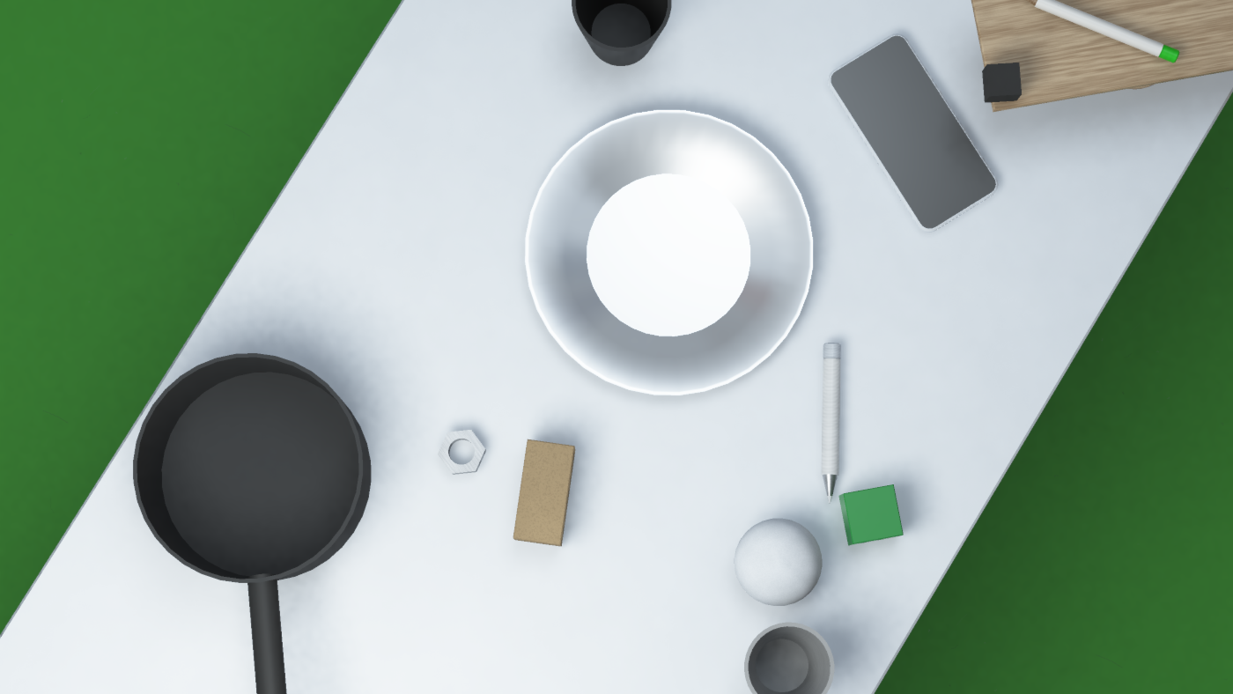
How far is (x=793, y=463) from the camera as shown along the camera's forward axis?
1.993m

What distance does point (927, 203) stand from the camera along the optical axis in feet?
6.583

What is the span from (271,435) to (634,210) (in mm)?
332

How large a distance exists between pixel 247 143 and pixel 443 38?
0.732 m

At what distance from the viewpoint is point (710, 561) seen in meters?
1.985

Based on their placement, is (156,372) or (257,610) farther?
(156,372)

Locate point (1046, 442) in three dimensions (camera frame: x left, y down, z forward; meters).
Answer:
(-0.449, 0.100, 2.683)

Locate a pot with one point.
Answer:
[252,482]

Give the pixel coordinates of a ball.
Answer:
[778, 562]

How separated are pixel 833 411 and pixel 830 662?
20.4 centimetres

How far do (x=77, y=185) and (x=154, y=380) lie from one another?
223 mm

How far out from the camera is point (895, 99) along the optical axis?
2015 mm

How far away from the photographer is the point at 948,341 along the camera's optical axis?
2004mm

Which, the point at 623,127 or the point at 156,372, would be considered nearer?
the point at 623,127

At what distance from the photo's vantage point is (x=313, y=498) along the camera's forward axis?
6.514 ft

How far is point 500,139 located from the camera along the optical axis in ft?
6.625

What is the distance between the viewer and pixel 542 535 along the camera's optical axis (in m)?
1.938

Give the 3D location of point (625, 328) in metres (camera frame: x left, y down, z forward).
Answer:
(-0.007, -0.014, 1.999)
